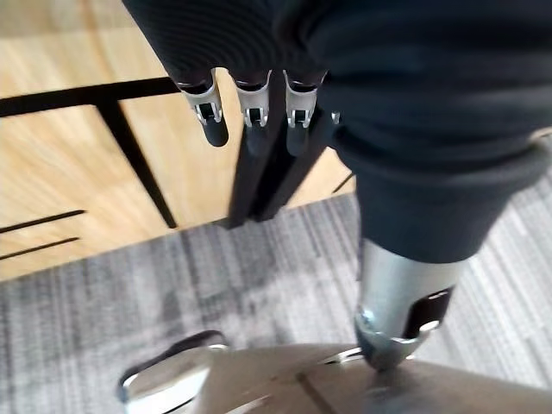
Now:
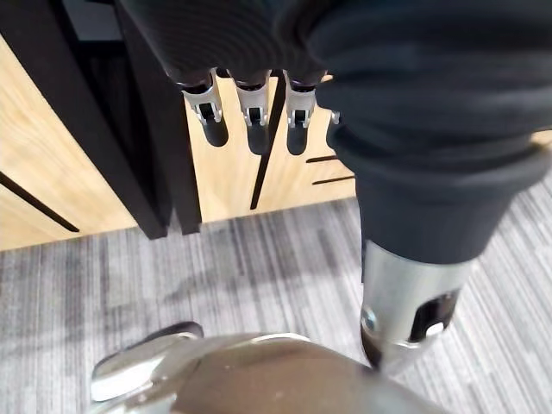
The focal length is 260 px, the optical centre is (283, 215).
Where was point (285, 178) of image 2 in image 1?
hidden
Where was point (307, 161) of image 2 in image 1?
hidden
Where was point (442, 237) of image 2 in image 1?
on the gripper
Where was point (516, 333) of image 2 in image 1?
out of view
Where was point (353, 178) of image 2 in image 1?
hidden
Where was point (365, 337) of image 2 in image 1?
on the gripper
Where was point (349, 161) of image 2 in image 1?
on the gripper
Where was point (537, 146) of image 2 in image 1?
on the gripper
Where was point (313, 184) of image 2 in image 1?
hidden
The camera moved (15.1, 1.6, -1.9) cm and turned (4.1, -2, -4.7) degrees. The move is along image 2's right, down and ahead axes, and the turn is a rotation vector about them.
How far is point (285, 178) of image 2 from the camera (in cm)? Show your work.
Same point in image 1: hidden, so can't triangulate
Depth ≈ 56.4 cm
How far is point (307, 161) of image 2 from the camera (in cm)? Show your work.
Same point in image 1: hidden, so can't triangulate
Depth ≈ 52.4 cm
